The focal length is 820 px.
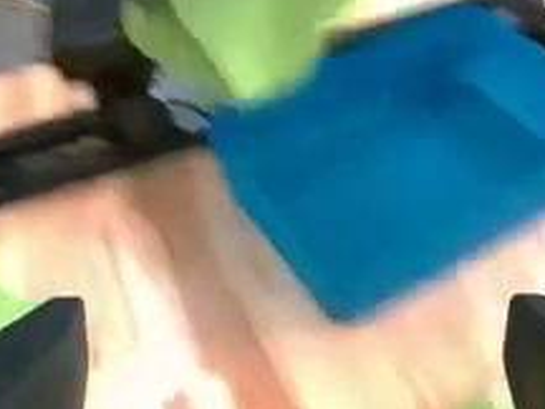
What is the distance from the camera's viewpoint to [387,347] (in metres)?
0.556

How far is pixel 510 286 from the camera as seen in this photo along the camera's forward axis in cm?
57.8

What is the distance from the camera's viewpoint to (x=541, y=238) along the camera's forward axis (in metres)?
0.605

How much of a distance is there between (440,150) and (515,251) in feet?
0.362

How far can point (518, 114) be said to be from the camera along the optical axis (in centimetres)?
65.8

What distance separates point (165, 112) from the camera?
2.280 feet

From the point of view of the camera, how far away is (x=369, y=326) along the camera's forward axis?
0.569 m

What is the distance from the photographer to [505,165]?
64.7cm

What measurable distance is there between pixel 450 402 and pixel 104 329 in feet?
0.800

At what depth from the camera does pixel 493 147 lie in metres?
0.662

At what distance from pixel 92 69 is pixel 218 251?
16.7 cm

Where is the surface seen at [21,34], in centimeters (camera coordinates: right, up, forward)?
(-73.2, 49.5, 234.8)

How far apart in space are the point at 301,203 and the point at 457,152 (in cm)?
13.2

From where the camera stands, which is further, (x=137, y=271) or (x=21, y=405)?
(x=137, y=271)

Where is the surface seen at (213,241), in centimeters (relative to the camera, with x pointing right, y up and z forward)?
(-4.7, -2.8, 63.6)

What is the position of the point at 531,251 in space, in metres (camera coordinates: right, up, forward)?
(0.183, -0.033, 0.597)

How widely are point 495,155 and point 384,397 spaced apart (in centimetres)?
22.9

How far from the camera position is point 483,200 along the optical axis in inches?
24.56

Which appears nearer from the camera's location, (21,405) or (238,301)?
(21,405)

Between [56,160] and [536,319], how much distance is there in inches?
25.16
